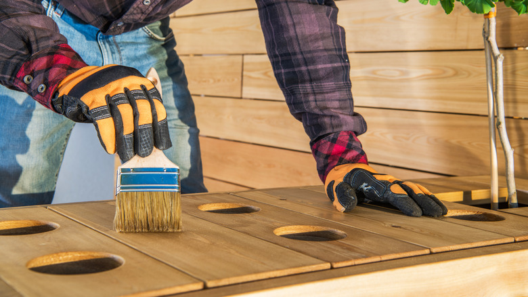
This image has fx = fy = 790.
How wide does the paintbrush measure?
about 0.09m

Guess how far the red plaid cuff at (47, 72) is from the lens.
about 1.31m

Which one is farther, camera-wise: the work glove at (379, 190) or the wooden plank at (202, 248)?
the work glove

